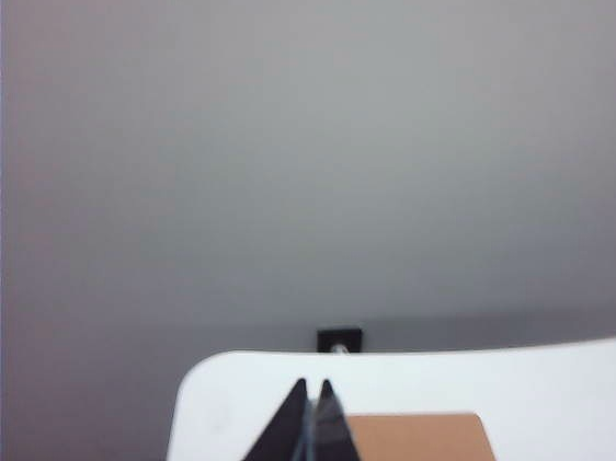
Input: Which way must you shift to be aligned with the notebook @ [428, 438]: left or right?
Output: right
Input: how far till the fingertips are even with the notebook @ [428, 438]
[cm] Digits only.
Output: 21.3
